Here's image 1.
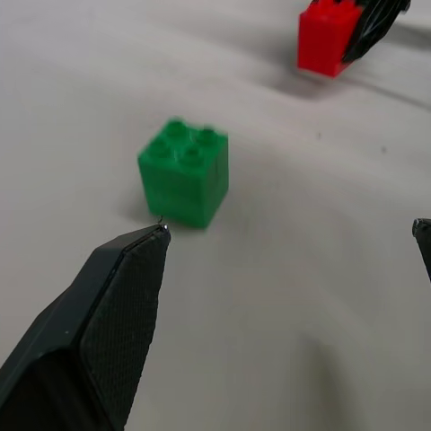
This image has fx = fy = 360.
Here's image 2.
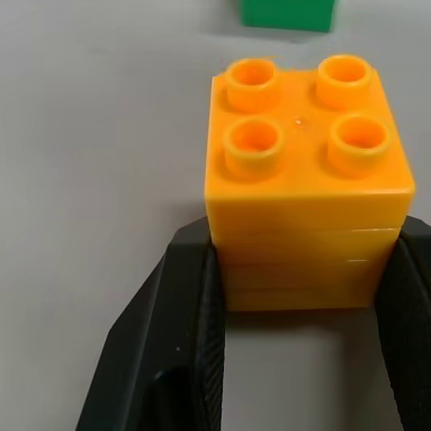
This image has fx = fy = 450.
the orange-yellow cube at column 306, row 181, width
34 mm

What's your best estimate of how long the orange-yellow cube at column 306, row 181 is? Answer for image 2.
48 mm

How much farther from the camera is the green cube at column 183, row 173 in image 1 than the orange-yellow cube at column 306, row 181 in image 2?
86 mm

